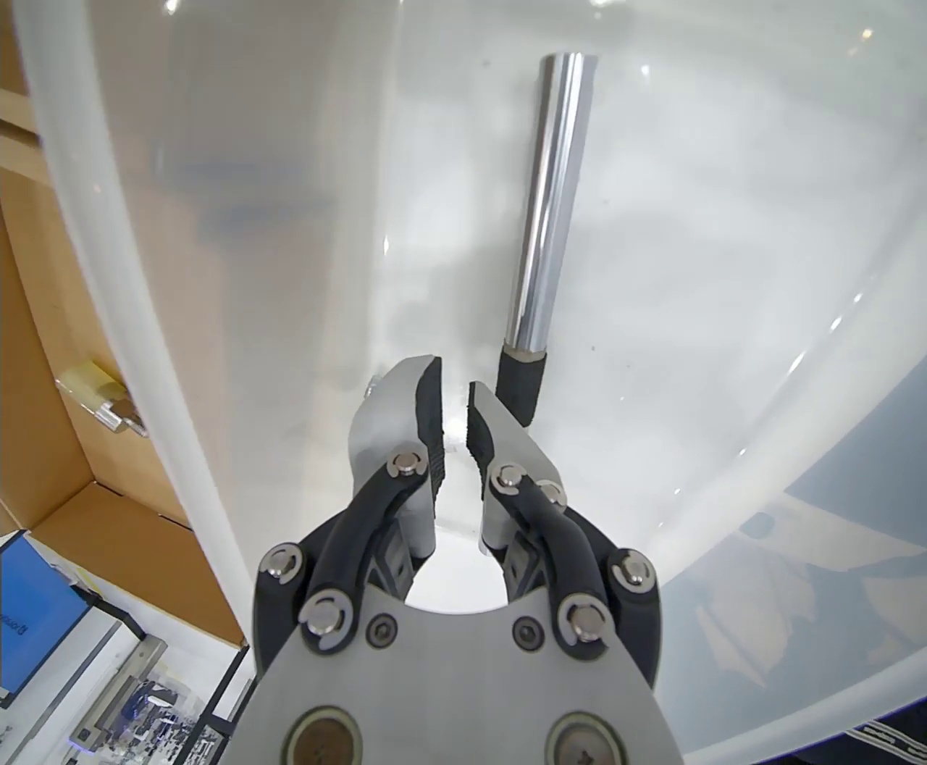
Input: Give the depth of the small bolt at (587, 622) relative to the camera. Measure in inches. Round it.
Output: The depth is 2 inches.
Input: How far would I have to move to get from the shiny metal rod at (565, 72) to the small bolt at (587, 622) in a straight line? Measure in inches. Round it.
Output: It's about 5 inches.
